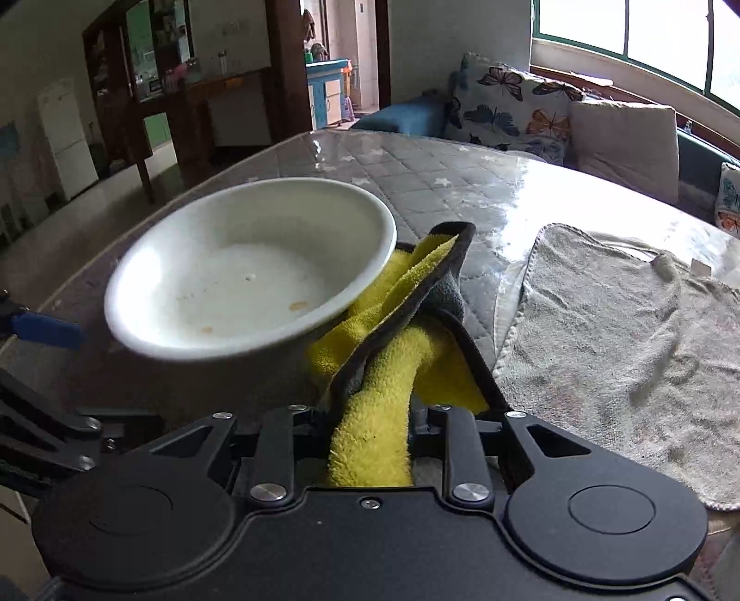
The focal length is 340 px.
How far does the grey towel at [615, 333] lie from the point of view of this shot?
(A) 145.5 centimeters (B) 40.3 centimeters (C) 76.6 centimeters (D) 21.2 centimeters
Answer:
D
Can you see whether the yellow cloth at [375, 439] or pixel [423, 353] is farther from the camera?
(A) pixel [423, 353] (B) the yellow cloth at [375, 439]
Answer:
A
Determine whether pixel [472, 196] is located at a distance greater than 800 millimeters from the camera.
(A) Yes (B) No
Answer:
B
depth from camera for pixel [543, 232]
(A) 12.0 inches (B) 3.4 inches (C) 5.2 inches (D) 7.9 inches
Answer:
A
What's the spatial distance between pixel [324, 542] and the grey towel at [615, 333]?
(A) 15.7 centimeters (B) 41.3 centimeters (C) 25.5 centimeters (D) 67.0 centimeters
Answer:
C
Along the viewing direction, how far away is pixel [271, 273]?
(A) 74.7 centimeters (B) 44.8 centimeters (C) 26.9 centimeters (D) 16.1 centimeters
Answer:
C
